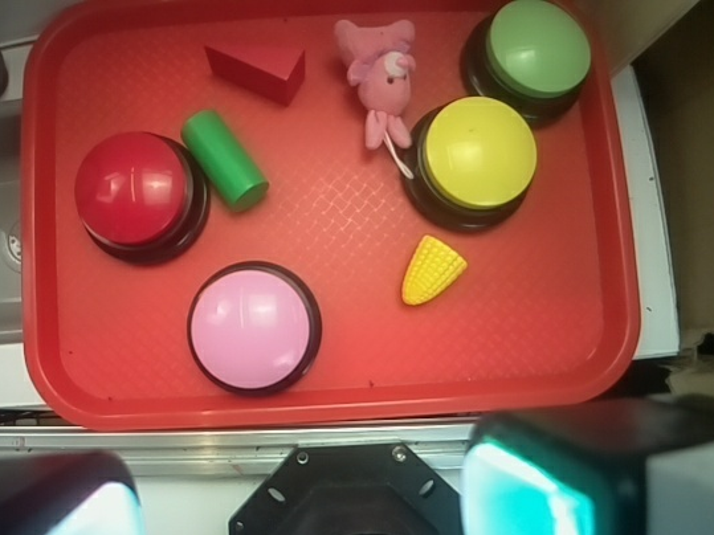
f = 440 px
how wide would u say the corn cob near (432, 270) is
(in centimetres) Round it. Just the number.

3

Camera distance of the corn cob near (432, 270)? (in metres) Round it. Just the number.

0.27

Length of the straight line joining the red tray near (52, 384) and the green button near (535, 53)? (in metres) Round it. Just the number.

0.38

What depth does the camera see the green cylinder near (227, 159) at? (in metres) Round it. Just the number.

0.27

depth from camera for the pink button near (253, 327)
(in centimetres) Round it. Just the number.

26

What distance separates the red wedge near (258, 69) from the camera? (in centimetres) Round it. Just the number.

27

